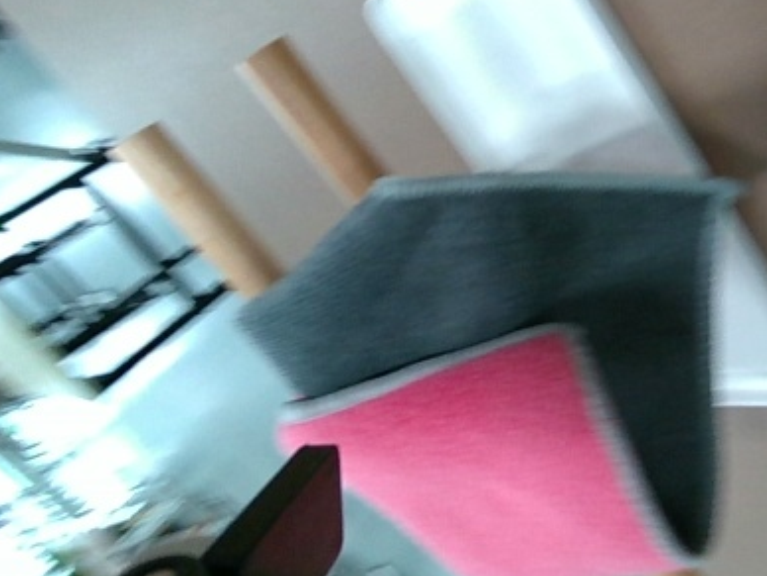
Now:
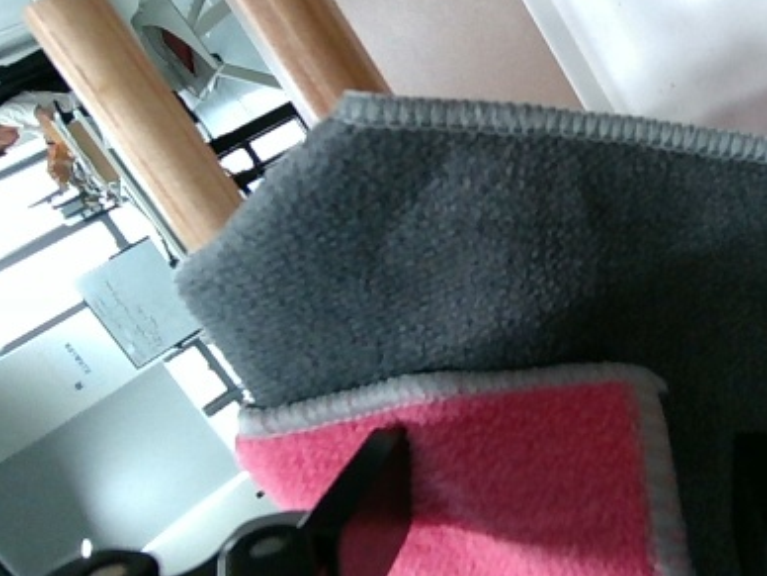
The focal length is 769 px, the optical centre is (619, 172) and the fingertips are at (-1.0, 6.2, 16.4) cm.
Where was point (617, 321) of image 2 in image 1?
[550, 297]
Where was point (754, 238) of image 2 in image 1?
[621, 235]
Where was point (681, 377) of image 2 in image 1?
[595, 321]
